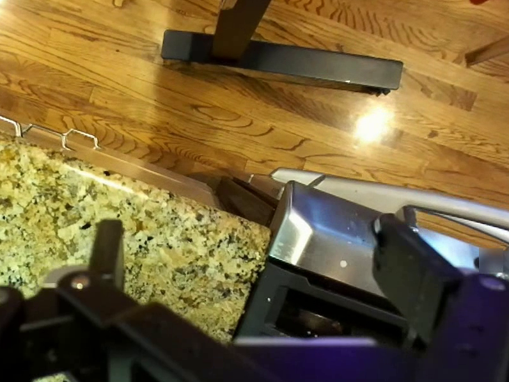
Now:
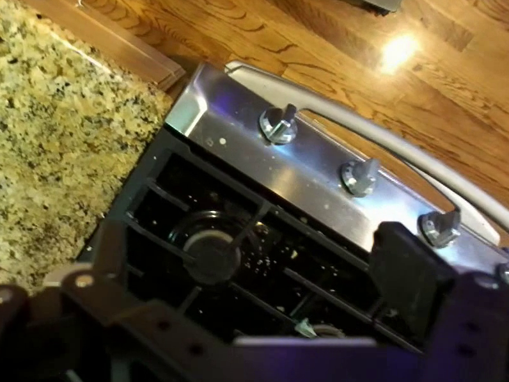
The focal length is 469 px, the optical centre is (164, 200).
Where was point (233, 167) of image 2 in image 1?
[359, 289]
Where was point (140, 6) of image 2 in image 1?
[148, 135]
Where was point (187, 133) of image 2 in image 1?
[299, 263]
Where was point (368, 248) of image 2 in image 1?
out of view
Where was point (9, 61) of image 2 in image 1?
[81, 227]
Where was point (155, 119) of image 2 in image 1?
[256, 255]
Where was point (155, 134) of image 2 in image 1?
[259, 271]
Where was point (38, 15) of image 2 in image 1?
[105, 172]
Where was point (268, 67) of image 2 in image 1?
[288, 165]
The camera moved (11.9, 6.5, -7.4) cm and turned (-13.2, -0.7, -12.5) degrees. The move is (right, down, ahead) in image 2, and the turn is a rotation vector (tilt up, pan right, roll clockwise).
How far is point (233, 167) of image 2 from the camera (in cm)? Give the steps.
Match in image 1: (359, 289)
Lens distortion: small
Corrected for the turn = (359, 289) rotated by (13.2, 0.7, 12.5) degrees = (349, 221)
Disparity in x = 349 - 233 = 116 px
Pixels from centre = 349 - 164 = 185 px
Depth = (focal length * move right - pixels from centre * move ahead) / disparity = (469 * 11.9 - 185 * (-7.4)) / 116 = (5581.1 - (-1369)) / 116 = 6950.1 / 116 = 59.9 cm
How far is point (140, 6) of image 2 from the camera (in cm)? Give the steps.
Match in image 1: (148, 135)
Lens distortion: small
Corrected for the turn = (148, 135) rotated by (13.2, 0.7, 12.5) degrees = (181, 19)
Disparity in x = 181 - 140 = 41 px
Pixels from centre = 181 - 164 = 17 px
Depth = (focal length * move right - pixels from centre * move ahead) / disparity = (469 * 11.9 - 17 * (-7.4)) / 41 = (5581.1 - (-125.8)) / 41 = 5706.9 / 41 = 139.2 cm
